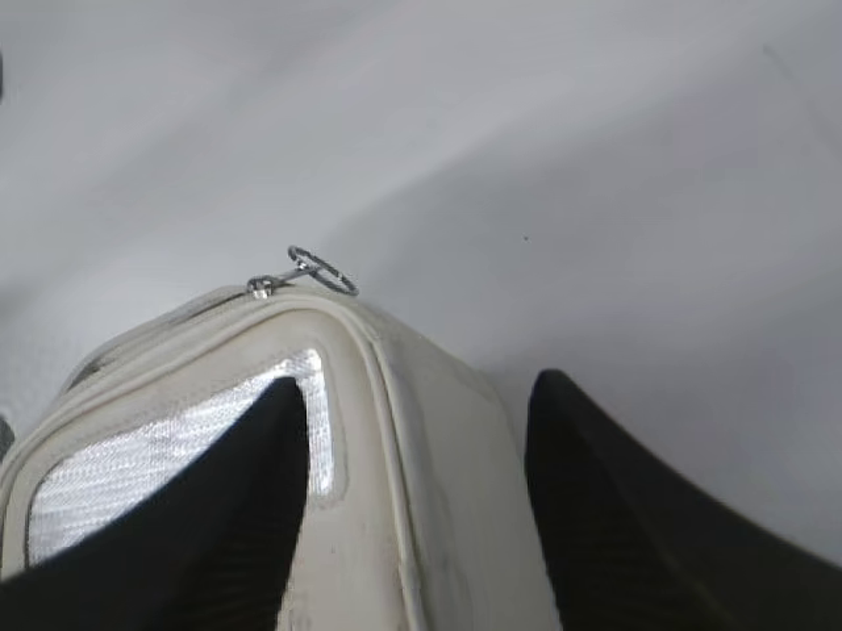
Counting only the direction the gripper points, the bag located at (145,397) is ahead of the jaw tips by 6.7 cm.
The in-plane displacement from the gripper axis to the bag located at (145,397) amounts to 8.1 cm left and 3.7 cm down.
